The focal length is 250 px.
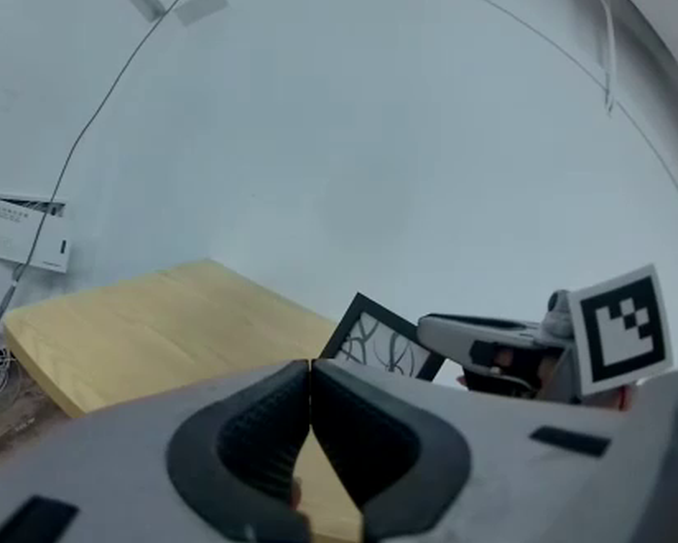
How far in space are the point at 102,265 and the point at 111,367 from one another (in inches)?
31.98

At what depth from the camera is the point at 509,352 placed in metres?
0.172

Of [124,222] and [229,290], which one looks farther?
[124,222]

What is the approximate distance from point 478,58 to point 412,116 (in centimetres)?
37.3

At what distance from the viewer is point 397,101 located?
65.8 cm

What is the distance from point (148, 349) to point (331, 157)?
65.1 cm

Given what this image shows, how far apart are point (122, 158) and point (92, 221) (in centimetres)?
27.2

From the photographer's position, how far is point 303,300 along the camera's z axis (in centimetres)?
76.6

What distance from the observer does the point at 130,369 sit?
9.33 inches

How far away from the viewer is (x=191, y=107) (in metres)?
0.621

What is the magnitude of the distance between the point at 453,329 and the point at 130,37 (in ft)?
3.729

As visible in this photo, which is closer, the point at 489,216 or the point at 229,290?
the point at 229,290

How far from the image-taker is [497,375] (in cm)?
18.0

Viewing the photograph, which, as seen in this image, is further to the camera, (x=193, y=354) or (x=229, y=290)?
(x=229, y=290)

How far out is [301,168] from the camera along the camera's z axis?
686 millimetres

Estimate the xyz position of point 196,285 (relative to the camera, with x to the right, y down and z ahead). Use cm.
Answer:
(-33.0, 4.1, 52.7)

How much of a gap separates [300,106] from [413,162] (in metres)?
0.390

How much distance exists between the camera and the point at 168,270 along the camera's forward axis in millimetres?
512

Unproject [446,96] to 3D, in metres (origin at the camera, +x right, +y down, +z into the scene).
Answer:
(0.366, -0.547, 0.659)

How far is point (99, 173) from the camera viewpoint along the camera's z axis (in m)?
0.621

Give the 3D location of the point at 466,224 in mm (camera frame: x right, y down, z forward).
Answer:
(403, -137, 741)
